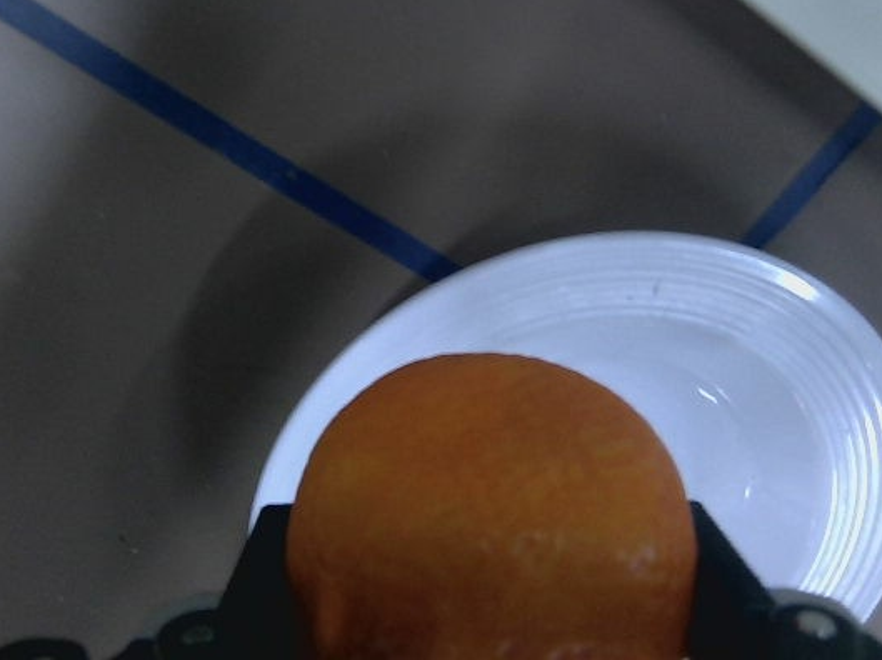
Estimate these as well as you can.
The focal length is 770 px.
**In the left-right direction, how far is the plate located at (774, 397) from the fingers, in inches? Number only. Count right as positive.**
4.1

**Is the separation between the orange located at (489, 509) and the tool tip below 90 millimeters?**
yes

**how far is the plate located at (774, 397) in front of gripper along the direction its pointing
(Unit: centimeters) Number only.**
9.0

